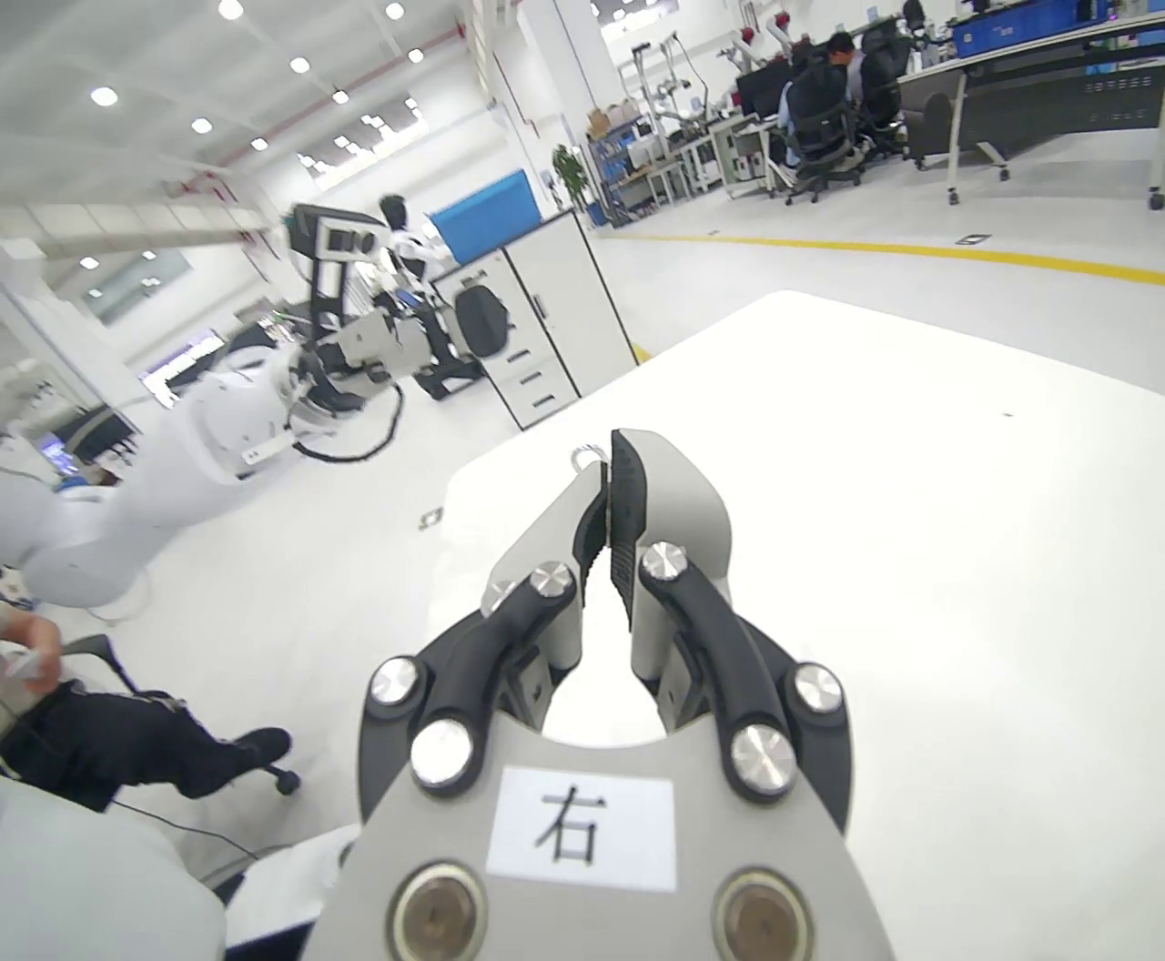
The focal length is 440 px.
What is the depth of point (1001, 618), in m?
0.203
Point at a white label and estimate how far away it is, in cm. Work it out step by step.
Pixel: (560, 825)
Opposite edges: (494, 821), (675, 836)
Apparent size = √((675 − 494)² + (836 − 821)²) = 182 px
Actual size ≈ 2.1 cm
Depth = focal length × actual size / apparent size = 440 × 2.1 / 182 = 5.1 cm
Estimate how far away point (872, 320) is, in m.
0.453
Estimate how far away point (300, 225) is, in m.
0.305
